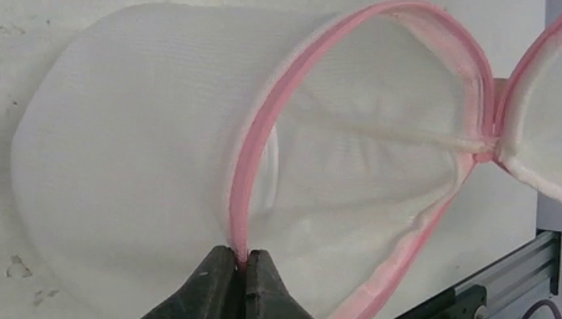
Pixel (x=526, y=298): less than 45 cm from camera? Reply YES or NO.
NO
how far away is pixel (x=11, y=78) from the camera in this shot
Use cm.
It's about 26.1 cm away.
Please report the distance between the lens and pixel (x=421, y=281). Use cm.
The depth is 53.0 cm.
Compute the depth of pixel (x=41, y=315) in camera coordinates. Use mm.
It's 277 mm away.
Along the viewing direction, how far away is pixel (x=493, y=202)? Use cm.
Looks like 61.5 cm.
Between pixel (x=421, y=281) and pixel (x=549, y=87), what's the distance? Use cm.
About 34.8 cm apart.
